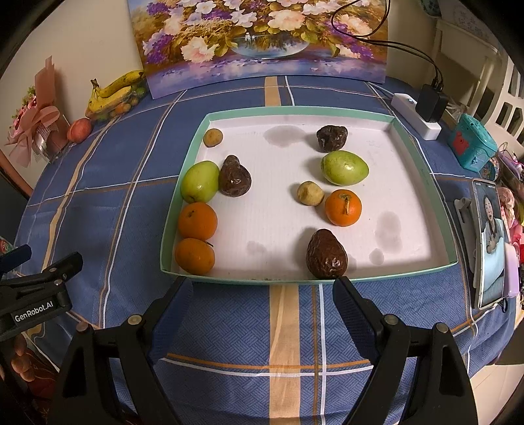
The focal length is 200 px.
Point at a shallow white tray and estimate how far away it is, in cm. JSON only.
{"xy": [401, 235], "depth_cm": 17.6}
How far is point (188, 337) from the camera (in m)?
0.153
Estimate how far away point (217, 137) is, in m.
0.246
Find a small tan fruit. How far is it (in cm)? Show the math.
Pixel: (310, 194)
Edge pixels: (299, 186), (321, 201)
Size in the image = sqrt((321 - 299)^2 + (201 - 186)^2) = 27 px
True size: about 2.6 cm
Distance from the camera = focal length * true size / size in the image = 200 * 2.6 / 27 = 19.3 cm
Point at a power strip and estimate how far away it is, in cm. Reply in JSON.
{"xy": [402, 102], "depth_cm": 25.9}
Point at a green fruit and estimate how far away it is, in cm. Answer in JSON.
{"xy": [343, 167], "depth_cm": 18.2}
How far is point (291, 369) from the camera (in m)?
0.133
